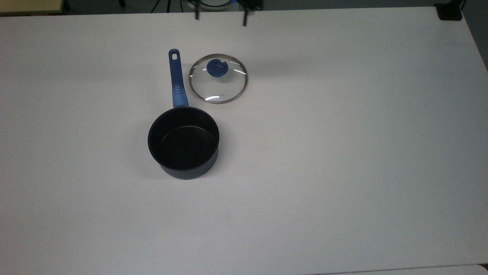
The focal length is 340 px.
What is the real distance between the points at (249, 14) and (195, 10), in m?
0.102
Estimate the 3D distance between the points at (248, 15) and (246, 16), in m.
0.005
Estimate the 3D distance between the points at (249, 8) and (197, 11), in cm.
10.0
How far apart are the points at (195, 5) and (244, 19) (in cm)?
9.4
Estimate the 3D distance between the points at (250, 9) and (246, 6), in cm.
0.9
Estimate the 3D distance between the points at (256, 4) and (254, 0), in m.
0.018
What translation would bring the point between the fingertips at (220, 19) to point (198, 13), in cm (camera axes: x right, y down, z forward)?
-4.2, -0.5, -1.9
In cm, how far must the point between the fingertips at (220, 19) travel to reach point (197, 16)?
4.6
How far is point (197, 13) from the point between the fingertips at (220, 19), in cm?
4.7
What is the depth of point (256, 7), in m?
0.619
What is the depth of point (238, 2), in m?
0.607
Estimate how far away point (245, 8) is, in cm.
62.3
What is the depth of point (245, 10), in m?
0.626
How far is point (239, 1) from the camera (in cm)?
60.4
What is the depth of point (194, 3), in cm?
62.1
